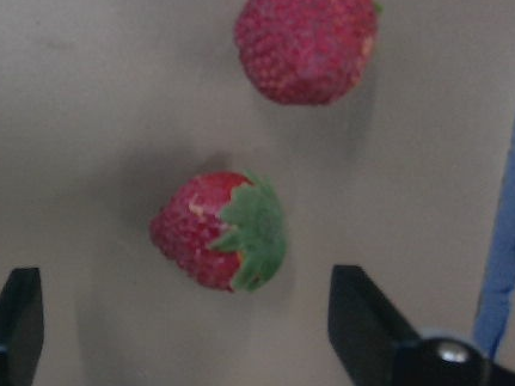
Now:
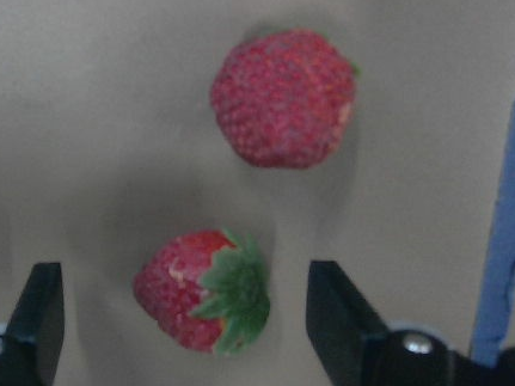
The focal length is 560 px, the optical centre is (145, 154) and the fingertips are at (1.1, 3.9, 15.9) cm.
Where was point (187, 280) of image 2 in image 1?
[206, 214]
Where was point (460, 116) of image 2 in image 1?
[476, 62]
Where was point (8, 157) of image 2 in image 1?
[31, 98]
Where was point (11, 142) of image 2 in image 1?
[33, 83]
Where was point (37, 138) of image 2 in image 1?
[59, 79]
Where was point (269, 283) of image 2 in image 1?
[284, 228]
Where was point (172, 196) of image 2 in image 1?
[191, 139]
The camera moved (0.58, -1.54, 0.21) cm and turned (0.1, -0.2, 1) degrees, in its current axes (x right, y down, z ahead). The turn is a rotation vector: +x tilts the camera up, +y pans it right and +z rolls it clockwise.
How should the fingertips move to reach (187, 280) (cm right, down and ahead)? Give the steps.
Same point in image 1: (206, 214)
Lens distortion: small
With the camera's turn undone = (206, 214) rotated by (-0.1, 0.2, -1) degrees = (209, 214)
Parallax in y = 214 - 280 = -66 px
Pixels from centre = 214 - 154 = 60 px
Depth = (focal length * move down - pixels from centre * move ahead) / parallax = (560 * (-1.54) - 60 * 0.21) / (-66) = (-862.4 - 12.6) / (-66) = -875 / (-66) = 13.3 cm
Right of the camera = (x - centre x) * depth / focal length = (187 - 145) * 13.3 / 560 = 1.0 cm
Down from the camera = (y - centre y) * depth / focal length = (280 - 154) * 13.3 / 560 = 3.0 cm
Offset = (right, down, depth) - fingertips = (1.0, 3.0, 13.3) - (1.1, 3.9, 15.9) = (-0.1, -0.9, -2.6) cm
Would closing now pinch that exact spot? maybe
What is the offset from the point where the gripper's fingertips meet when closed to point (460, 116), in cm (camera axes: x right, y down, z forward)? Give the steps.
Same point in image 1: (476, 62)
Lens distortion: small
With the camera's turn undone = (476, 62) rotated by (-0.1, 0.2, -1) degrees = (477, 57)
Parallax in y = 57 - 116 = -59 px
Pixels from centre = 57 - 154 = -97 px
Depth = (focal length * move down - pixels from centre * move ahead) / parallax = (560 * (-1.54) - (-97) * 0.21) / (-59) = (-862.4 - (-20.37)) / (-59) = -842.03 / (-59) = 14.3 cm
Right of the camera = (x - centre x) * depth / focal length = (460 - 145) * 14.3 / 560 = 8.0 cm
Down from the camera = (y - centre y) * depth / focal length = (116 - 154) * 14.3 / 560 = -1.0 cm
Offset = (right, down, depth) - fingertips = (8.0, -1.0, 14.3) - (1.1, 3.9, 15.9) = (6.9, -4.9, -1.6) cm
Would closing now pinch that exact spot? no
